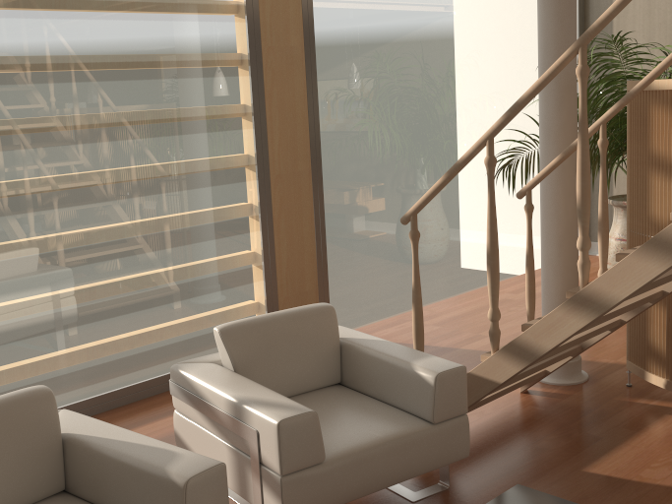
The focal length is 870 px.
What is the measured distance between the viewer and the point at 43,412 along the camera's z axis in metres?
2.93

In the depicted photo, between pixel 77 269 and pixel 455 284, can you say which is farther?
pixel 455 284

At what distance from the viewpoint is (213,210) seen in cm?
521

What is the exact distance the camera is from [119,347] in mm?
4848

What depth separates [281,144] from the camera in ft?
18.2

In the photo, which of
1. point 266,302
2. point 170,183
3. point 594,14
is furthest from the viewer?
point 594,14

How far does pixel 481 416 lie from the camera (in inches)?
176

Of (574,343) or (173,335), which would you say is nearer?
(574,343)

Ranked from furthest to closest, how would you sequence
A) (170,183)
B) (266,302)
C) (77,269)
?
(266,302), (170,183), (77,269)

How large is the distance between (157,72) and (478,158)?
10.2 feet

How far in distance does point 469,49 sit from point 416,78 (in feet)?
2.28

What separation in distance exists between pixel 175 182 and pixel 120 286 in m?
0.68

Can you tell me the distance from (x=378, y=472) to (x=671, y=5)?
575 centimetres

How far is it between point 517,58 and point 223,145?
3192 mm

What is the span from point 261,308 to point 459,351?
129 cm

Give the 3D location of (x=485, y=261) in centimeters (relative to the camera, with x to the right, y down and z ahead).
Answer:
(124, 8, 727)

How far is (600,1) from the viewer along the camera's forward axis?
7.86 meters

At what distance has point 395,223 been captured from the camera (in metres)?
6.42

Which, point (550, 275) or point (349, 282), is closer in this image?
point (550, 275)

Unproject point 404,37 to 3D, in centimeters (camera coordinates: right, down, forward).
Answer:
(50, -155, 630)

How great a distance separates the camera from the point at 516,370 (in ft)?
11.9

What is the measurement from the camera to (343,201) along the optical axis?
601 centimetres

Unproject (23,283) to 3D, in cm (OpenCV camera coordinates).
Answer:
(-159, 16, 441)
